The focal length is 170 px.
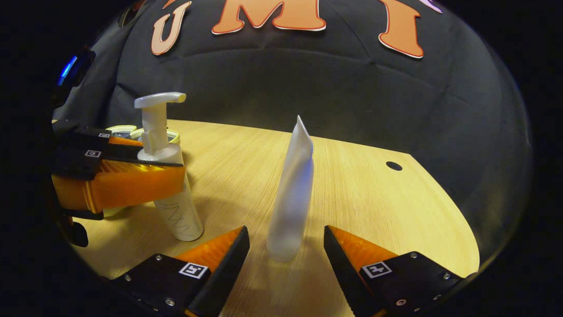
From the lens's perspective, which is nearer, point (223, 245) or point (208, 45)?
point (223, 245)

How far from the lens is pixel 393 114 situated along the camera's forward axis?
420 mm

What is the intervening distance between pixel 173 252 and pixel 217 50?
1.973ft

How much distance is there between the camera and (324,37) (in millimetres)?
330

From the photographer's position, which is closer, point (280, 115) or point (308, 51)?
point (308, 51)

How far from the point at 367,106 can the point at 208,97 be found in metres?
0.543

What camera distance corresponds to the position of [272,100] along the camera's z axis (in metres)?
0.503

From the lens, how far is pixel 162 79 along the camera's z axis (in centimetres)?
50.5

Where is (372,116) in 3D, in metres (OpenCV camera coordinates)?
(0.282, -0.149, 0.447)

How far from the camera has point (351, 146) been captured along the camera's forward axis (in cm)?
51.6

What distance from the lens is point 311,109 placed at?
49.2 cm

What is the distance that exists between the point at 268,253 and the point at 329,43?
21.13 inches

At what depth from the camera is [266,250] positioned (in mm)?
188

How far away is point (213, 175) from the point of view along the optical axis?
0.338 m

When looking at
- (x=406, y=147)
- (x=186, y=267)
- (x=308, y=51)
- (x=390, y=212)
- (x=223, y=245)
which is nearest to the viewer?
(x=186, y=267)

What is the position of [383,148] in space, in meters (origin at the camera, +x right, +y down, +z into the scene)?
(0.360, -0.039, 0.513)

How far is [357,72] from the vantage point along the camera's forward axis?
0.375 metres

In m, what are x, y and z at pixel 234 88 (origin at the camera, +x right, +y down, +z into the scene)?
(-0.159, -0.265, 0.497)

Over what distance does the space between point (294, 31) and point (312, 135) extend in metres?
0.389

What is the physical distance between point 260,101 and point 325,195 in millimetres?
389

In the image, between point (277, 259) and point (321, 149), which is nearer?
point (277, 259)

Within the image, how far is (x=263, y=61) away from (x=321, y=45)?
17.7cm

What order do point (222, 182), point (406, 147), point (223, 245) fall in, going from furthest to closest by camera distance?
point (406, 147) > point (222, 182) > point (223, 245)
